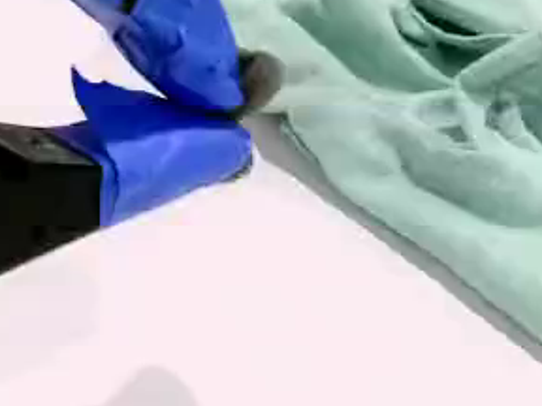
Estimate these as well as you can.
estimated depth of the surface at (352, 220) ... 17.8 cm
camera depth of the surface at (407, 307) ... 15.7 cm
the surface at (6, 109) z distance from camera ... 22.7 cm
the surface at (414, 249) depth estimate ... 17.0 cm
